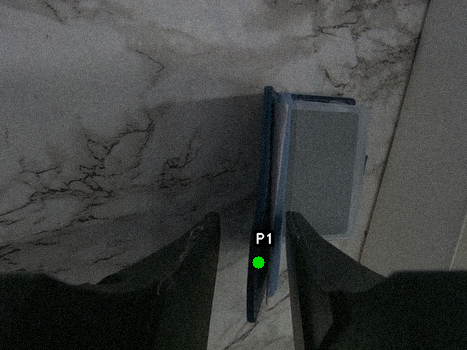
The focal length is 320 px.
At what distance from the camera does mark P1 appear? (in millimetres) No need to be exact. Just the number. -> 137
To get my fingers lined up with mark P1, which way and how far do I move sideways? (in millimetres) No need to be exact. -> right 2
